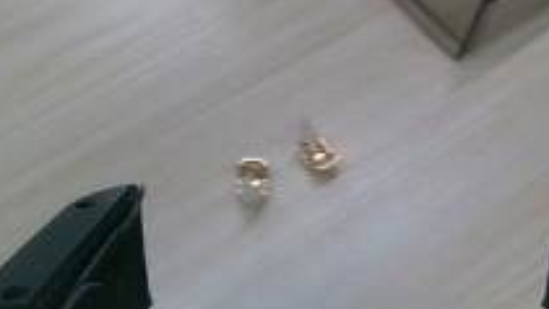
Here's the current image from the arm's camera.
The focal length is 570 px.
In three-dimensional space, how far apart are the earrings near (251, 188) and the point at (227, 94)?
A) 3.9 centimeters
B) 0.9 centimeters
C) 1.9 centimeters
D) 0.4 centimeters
A
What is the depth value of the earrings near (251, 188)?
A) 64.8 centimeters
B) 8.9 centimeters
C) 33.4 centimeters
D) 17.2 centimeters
D
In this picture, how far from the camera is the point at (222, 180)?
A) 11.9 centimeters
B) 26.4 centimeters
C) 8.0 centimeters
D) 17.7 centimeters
D
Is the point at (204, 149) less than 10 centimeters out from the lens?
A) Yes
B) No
B
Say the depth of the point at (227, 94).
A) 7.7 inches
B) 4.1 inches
A
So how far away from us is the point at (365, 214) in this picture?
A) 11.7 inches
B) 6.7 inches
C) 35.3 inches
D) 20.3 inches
B
